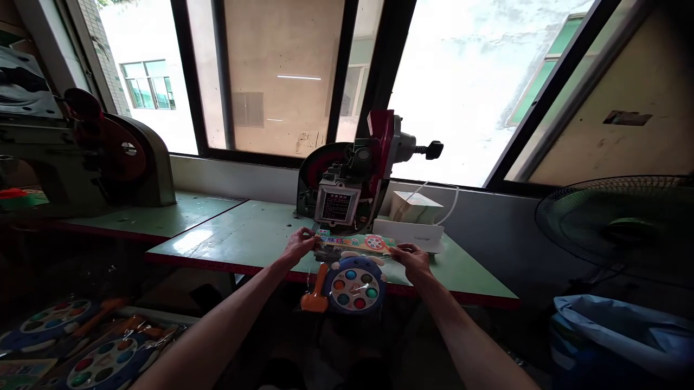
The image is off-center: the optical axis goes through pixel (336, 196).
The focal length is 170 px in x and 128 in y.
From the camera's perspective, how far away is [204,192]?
3.825 ft

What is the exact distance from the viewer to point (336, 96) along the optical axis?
843 mm

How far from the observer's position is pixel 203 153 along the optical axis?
114.1cm

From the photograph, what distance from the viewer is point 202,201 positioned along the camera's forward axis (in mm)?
976

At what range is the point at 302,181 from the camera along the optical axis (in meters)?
0.750

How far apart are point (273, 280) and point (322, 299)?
0.145m

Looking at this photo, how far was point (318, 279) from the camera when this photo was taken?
0.426m

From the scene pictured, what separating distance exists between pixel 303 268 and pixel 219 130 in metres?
1.138

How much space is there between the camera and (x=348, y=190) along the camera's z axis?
0.388 m

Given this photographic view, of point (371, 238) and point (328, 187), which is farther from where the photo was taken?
point (371, 238)

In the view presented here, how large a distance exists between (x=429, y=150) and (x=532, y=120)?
830mm

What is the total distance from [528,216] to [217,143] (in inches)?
72.83

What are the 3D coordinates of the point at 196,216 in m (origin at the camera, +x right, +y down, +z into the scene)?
(-0.679, 0.131, 0.828)

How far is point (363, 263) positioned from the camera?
441 millimetres

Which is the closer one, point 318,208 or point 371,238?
point 318,208

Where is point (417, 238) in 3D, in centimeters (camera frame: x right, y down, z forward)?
(29.5, 20.4, 61.9)

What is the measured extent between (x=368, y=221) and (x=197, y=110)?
1300mm

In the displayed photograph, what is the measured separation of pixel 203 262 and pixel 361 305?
0.449 m

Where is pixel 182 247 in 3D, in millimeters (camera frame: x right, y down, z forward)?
(-461, 205, 512)

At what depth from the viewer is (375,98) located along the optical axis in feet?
2.665
